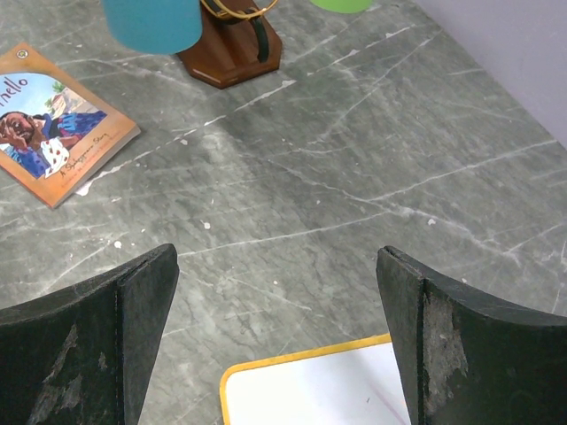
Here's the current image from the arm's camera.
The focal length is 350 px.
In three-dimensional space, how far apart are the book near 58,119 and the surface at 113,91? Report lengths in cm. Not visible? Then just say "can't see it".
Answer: 7.4 cm
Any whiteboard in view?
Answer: yes
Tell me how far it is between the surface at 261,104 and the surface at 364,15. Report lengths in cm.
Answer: 24.6 cm
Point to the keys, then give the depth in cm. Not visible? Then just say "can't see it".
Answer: can't see it
